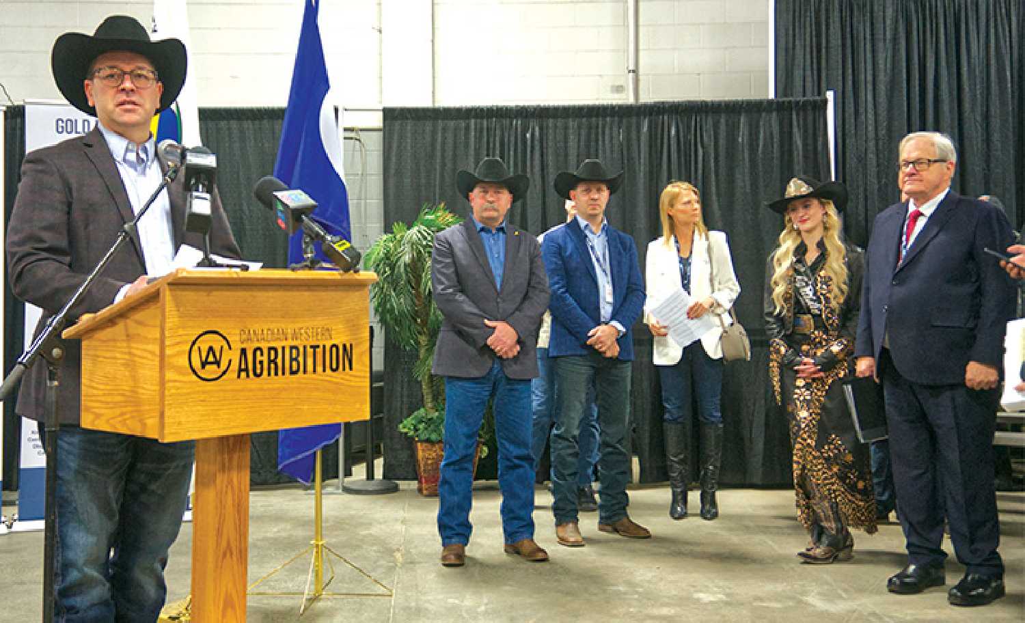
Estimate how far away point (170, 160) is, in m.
1.805
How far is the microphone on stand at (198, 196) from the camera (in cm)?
169.2
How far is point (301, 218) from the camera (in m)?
1.762
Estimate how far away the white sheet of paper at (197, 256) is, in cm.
198.5
